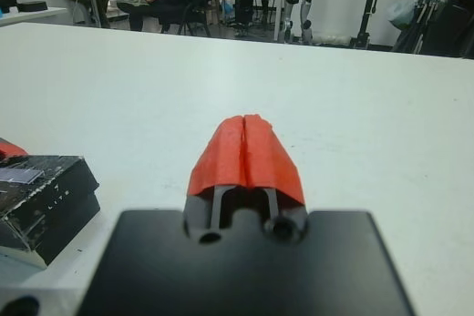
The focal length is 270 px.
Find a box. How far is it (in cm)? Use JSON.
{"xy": [24, 205], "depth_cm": 14.0}
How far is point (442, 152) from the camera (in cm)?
27.1
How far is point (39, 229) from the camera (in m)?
0.15
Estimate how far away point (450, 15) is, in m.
1.45
